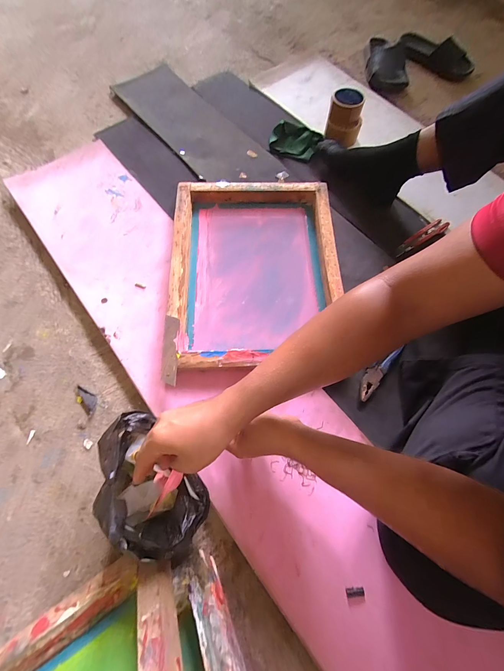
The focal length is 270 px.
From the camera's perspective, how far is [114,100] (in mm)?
835

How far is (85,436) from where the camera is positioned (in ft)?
1.62

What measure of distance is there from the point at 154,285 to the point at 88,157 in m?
0.45

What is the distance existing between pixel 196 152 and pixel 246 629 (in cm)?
100.5

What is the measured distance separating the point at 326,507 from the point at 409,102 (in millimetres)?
1136

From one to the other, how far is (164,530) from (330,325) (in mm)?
335

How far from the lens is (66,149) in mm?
760

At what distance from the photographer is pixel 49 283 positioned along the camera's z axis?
603 mm

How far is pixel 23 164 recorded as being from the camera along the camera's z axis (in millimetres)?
737

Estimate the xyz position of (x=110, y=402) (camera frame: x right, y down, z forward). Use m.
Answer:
(-0.268, 0.126, 0.520)

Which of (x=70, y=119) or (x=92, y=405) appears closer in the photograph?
(x=92, y=405)

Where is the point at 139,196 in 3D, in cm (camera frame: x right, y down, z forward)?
(-27.8, -34.3, 67.8)

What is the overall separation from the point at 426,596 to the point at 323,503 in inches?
6.04

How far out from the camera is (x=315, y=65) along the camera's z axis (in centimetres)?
88.2

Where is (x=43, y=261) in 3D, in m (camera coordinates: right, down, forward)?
(-0.471, -0.168, 0.620)

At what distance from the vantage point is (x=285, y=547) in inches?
16.82

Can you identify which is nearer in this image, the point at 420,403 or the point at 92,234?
the point at 420,403

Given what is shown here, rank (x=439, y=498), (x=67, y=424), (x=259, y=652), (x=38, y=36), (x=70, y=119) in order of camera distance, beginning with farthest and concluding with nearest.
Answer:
(x=38, y=36), (x=70, y=119), (x=67, y=424), (x=259, y=652), (x=439, y=498)

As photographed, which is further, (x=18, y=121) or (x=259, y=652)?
(x=18, y=121)

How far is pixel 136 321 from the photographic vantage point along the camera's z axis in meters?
0.56

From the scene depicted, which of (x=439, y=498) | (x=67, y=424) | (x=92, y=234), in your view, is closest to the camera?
(x=439, y=498)

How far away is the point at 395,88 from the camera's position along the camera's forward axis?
2.709 feet

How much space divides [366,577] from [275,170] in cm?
85.4
